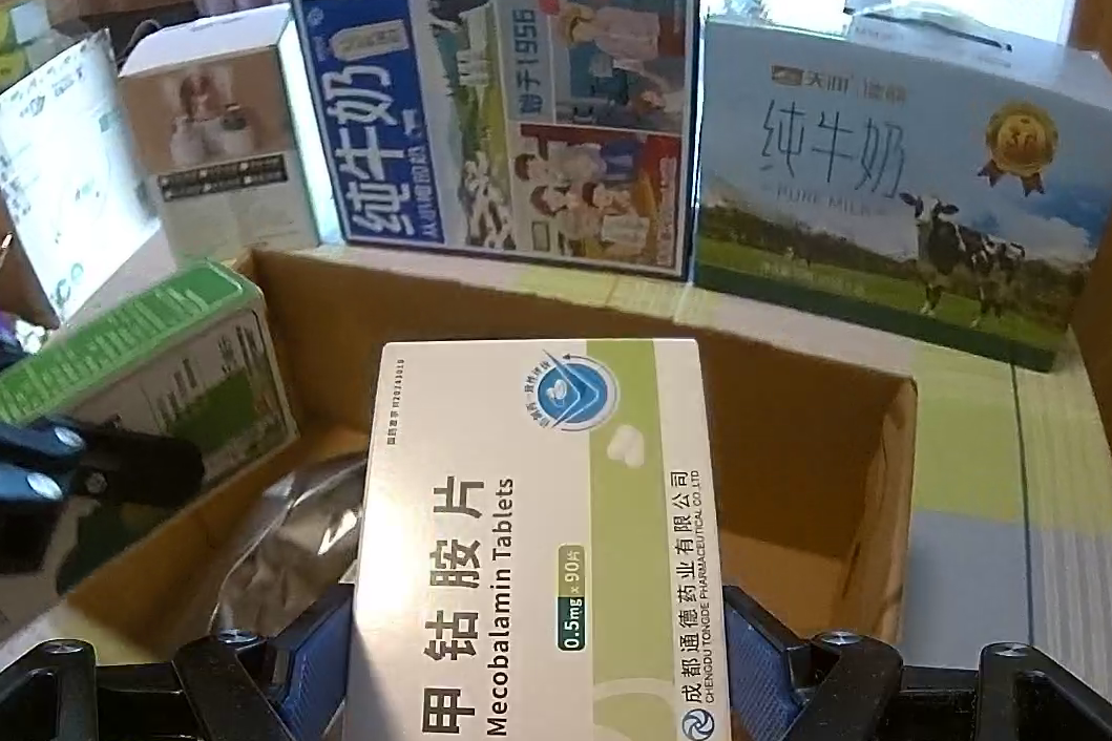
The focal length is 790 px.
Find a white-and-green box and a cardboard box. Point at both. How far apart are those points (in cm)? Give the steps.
White-and-green box: pixel (540, 607), depth ≈ 12.8 cm
Cardboard box: pixel (925, 181), depth ≈ 42.6 cm
Difference across the image ≈ 29.3 cm
Depth difference = 42.6 - 12.8 = 29.8 cm
Straight-line distance = √(difference across the image² + depth difference²) = √(29.3² + 29.8²) = 41.8 cm
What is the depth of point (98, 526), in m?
0.167
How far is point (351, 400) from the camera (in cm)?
44.6
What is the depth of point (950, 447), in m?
0.432
